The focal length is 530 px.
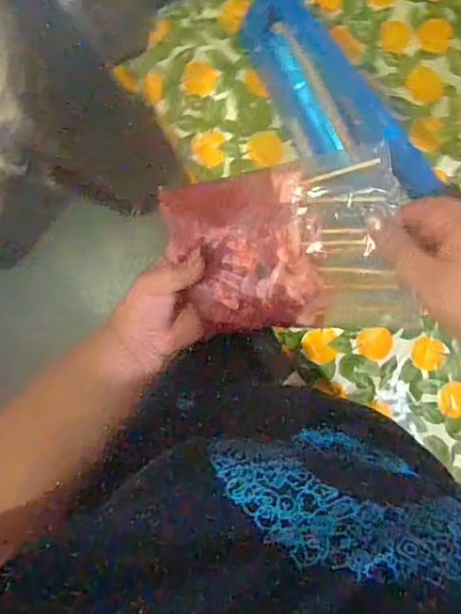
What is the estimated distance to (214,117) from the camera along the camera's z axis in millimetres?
652

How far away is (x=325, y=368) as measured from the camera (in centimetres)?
67.2

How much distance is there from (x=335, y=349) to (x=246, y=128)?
0.30 m

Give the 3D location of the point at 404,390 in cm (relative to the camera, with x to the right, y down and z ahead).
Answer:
(22.3, 10.6, 67.6)

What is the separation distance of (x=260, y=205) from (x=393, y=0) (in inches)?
17.30

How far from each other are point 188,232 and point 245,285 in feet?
0.21

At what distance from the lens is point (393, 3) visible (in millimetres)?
640

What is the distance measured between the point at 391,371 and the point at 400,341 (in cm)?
4.0

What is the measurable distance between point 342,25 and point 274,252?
412 millimetres

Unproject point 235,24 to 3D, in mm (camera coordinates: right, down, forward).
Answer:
(6, -355, 640)

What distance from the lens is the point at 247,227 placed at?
0.42m

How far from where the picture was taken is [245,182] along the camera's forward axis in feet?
1.35

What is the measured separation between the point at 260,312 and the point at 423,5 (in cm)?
49.6

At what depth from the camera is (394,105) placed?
64.5 cm

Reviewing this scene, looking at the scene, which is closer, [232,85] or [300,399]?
[300,399]

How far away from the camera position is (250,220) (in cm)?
41.6

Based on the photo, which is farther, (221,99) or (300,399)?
(221,99)

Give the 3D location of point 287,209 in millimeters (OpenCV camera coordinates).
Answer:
(43, -74, 394)

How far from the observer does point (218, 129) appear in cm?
65.2

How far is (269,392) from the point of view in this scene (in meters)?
0.49
